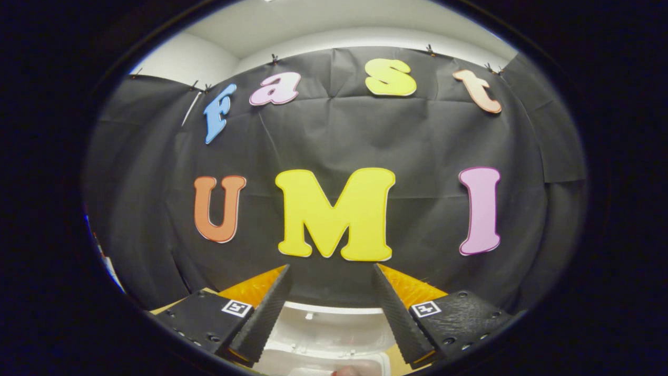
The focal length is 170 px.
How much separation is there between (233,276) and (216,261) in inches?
4.07

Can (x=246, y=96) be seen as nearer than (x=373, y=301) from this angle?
No

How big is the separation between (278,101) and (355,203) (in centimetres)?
51.1

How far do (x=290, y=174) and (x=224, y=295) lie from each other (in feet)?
1.447

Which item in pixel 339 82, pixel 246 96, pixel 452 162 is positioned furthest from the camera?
pixel 246 96

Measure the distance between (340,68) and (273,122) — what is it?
37.2 centimetres

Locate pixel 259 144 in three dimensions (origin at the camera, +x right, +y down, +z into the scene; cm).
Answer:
(-26.1, -17.5, 53.6)

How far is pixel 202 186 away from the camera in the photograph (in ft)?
1.852

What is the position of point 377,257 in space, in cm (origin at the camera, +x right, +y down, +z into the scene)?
(12.3, 22.1, 42.5)

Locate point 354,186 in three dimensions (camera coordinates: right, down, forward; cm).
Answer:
(5.5, -0.3, 45.1)

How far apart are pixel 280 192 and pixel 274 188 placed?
24mm

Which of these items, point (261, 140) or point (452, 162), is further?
point (261, 140)

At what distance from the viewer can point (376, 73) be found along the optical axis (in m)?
0.478

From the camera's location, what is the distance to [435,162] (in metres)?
0.420

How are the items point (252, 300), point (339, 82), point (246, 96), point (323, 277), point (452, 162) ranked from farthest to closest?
point (246, 96), point (339, 82), point (323, 277), point (452, 162), point (252, 300)

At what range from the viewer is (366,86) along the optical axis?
48.5 cm

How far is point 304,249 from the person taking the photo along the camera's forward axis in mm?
471

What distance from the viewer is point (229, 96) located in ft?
1.978

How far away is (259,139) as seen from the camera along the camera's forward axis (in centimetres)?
53.8

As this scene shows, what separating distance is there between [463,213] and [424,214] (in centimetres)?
12.6

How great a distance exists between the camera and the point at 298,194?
0.481 m

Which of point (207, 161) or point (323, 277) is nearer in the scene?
point (323, 277)

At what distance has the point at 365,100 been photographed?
0.482 metres
